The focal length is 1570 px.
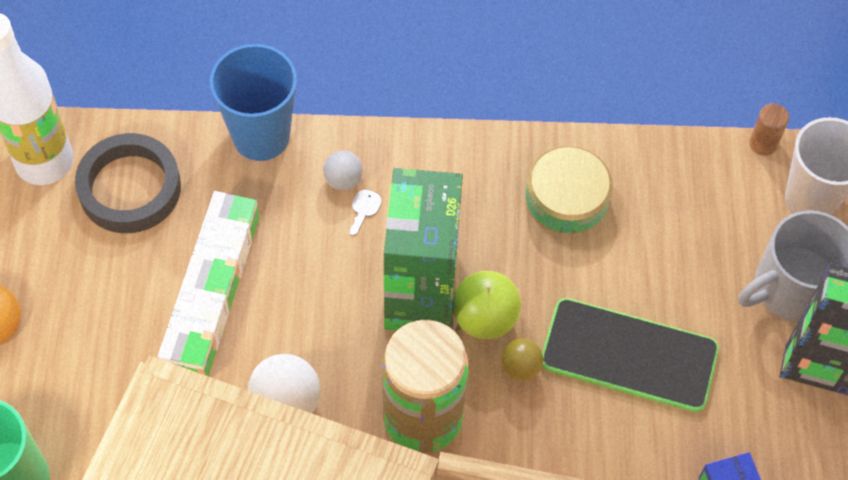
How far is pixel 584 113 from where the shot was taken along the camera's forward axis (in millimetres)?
2468

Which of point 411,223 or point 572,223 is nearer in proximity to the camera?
point 411,223

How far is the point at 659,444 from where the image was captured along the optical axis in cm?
147.0

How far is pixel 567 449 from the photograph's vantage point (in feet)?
4.810

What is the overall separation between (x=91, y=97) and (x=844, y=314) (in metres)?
1.444

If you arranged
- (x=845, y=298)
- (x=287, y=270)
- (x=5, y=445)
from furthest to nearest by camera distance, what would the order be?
1. (x=287, y=270)
2. (x=5, y=445)
3. (x=845, y=298)

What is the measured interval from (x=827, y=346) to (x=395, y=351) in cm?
39.6

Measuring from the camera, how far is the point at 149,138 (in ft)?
5.208

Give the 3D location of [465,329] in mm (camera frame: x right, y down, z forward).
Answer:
(39, 85, 1491)

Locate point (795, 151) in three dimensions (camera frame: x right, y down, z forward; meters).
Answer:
(0.357, -0.085, 1.510)

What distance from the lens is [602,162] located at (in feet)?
5.159

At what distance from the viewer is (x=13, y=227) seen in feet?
5.133

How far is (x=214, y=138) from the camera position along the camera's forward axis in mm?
1617

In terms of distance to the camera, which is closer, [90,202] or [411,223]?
[411,223]

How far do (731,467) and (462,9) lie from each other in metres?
1.294

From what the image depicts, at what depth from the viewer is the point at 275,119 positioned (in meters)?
1.528

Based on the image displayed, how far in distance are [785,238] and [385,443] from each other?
514 millimetres

